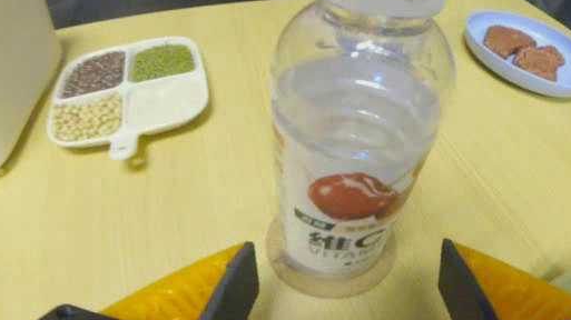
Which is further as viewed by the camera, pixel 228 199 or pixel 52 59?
pixel 52 59

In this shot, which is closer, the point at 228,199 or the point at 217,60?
the point at 228,199

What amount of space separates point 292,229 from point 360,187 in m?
0.054

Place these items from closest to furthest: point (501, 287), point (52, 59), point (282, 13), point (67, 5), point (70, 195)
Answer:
point (501, 287) → point (70, 195) → point (52, 59) → point (282, 13) → point (67, 5)

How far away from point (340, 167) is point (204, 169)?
6.84 inches

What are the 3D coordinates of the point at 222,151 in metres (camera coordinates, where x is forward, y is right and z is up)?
(0.274, -0.048, 0.006)

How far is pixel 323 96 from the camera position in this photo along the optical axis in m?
0.098

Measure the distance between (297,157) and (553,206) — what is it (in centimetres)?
23.8

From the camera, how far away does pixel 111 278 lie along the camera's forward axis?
0.661 feet

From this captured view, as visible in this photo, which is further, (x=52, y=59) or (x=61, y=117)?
(x=52, y=59)

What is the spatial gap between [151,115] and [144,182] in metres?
0.070

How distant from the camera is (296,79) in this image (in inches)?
3.93

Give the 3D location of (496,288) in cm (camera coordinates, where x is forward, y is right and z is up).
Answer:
(10.0, 6.7, -5.3)

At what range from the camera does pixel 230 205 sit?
0.796ft

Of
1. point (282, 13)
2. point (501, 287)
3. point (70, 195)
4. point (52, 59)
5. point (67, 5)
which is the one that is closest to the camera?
point (501, 287)

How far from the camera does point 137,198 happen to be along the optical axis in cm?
24.4

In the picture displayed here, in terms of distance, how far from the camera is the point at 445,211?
237mm

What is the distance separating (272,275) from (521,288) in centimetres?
14.4

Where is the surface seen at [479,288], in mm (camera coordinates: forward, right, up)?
(103, 61, -52)

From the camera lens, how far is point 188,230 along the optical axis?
9.01 inches

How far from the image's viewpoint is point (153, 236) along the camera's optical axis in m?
0.225

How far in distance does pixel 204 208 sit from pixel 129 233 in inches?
2.22

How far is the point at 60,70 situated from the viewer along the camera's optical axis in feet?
1.131
